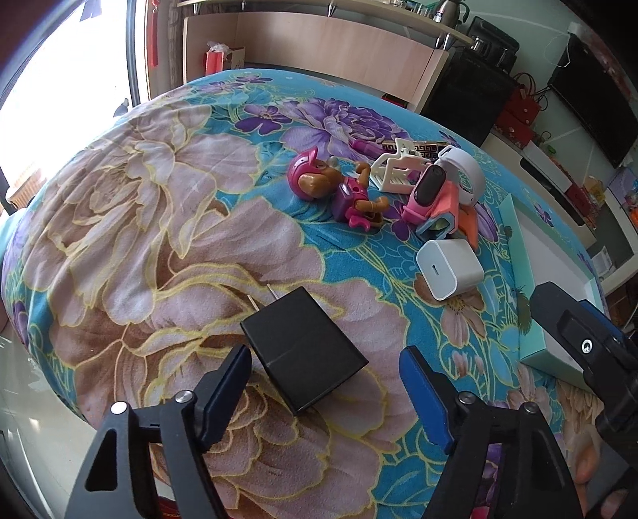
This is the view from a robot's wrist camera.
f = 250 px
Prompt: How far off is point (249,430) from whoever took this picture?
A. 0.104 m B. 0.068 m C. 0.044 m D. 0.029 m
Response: A. 0.104 m

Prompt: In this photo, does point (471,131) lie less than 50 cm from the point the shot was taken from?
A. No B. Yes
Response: A. No

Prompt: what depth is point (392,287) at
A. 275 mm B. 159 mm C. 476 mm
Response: B. 159 mm

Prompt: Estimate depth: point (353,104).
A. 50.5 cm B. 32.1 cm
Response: B. 32.1 cm

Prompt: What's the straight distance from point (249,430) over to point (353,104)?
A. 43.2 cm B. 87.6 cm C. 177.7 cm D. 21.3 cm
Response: A. 43.2 cm

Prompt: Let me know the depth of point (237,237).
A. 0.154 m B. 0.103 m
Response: A. 0.154 m

